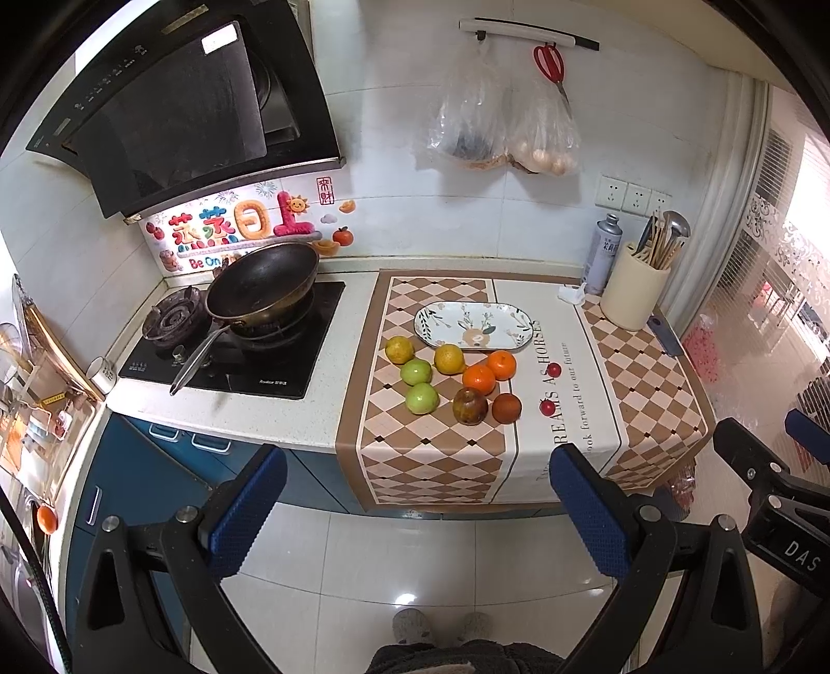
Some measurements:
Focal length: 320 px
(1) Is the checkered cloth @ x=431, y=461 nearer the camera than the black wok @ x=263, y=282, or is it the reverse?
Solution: I'd say the checkered cloth.
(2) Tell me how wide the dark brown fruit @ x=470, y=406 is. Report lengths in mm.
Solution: It measures about 67 millimetres.
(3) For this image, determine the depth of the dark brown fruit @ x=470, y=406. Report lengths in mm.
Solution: Roughly 552 millimetres from the viewpoint.
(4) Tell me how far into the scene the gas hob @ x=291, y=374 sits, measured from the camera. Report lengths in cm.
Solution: 67.3 centimetres, roughly.
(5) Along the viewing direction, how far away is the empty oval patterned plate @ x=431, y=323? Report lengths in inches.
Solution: It's about 29.9 inches away.
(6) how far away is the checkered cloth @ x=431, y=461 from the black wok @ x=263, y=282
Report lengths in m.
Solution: It comes to 0.643 metres.
